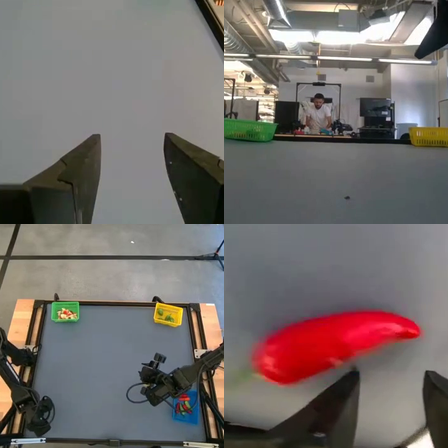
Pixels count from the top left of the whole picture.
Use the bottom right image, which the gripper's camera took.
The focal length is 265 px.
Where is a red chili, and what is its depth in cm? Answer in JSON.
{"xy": [332, 344], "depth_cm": 8.7}
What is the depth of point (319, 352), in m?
0.09
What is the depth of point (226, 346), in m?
0.09
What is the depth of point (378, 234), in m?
0.08
